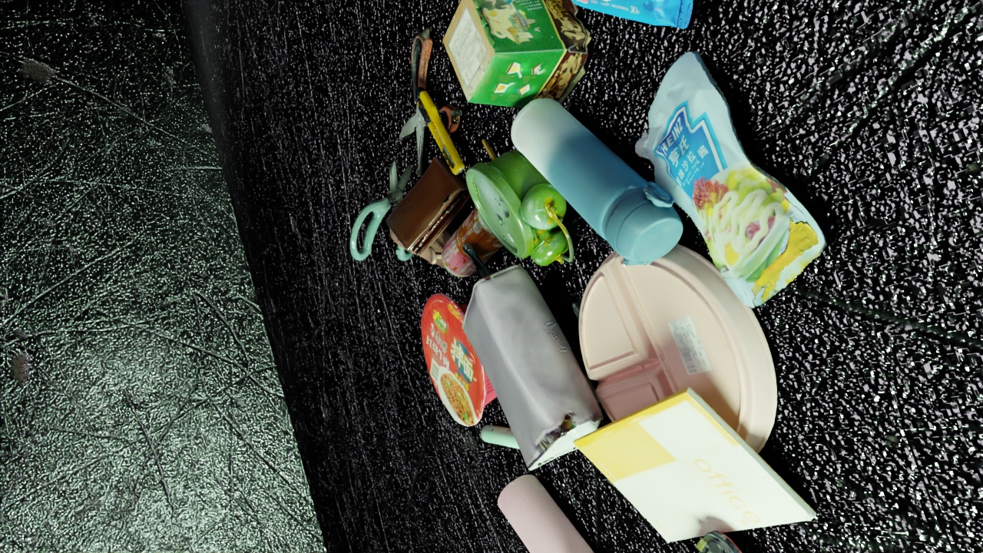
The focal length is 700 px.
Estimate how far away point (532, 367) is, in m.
0.76
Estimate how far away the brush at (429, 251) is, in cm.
103.6
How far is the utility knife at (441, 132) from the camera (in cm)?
95.7
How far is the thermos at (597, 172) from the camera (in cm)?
65.9
